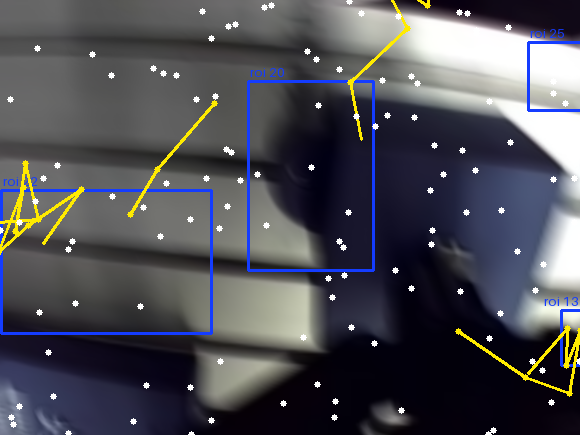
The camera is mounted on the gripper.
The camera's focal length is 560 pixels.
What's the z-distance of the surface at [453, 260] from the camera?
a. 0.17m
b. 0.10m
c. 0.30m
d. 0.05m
a.

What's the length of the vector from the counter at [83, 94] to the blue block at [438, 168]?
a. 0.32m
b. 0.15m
b.

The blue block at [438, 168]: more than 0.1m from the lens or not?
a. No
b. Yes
b.

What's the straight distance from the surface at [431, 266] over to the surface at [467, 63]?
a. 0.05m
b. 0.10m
b.

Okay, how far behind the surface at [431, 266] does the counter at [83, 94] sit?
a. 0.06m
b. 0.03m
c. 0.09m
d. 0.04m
a.

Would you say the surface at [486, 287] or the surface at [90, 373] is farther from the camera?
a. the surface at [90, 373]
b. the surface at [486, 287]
a.

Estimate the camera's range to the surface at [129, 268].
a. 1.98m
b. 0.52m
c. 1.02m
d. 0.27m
d.

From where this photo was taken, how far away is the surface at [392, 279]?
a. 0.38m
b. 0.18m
b.

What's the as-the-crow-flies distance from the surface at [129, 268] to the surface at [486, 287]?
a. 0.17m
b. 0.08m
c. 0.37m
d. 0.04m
a.

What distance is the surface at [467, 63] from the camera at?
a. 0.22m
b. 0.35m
a.

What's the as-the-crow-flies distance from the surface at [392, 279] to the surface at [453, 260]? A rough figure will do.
0.02m

